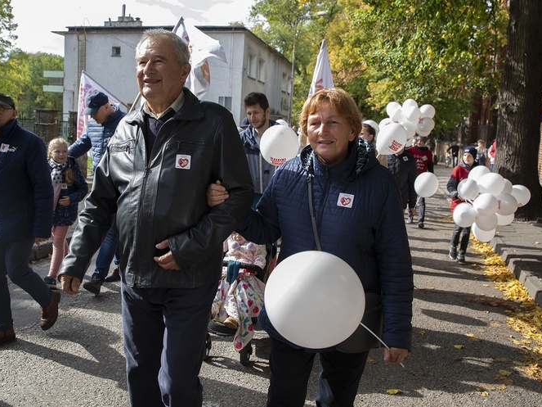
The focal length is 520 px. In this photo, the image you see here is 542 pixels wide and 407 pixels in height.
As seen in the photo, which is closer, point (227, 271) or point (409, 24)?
point (227, 271)

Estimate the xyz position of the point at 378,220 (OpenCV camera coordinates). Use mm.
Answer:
(504, 81, 2456)

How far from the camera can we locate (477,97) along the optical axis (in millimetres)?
39663

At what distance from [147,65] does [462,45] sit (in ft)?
35.9

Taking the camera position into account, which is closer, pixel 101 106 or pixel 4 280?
pixel 4 280

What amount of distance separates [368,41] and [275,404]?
20.1m

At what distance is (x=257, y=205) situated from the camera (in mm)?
2832

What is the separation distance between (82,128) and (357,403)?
8.99 m

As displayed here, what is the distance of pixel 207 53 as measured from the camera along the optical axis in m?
7.06

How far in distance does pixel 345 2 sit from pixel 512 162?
25644 millimetres

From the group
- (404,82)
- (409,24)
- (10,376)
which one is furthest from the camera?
(404,82)

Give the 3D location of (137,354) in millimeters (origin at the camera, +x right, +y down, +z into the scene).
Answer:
(-678, 770, 2685)

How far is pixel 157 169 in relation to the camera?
249 centimetres

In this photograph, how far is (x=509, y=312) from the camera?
5891mm

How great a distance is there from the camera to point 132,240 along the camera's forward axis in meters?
2.54

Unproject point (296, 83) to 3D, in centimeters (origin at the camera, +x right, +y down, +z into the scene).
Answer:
(251, -1178, 5171)

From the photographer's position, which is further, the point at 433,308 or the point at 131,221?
the point at 433,308

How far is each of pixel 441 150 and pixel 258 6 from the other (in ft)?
74.5

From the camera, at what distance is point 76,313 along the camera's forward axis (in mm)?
5259

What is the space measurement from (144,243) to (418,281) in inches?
213

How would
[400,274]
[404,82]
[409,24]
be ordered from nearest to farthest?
1. [400,274]
2. [409,24]
3. [404,82]

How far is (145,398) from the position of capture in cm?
273

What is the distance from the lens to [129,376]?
107 inches
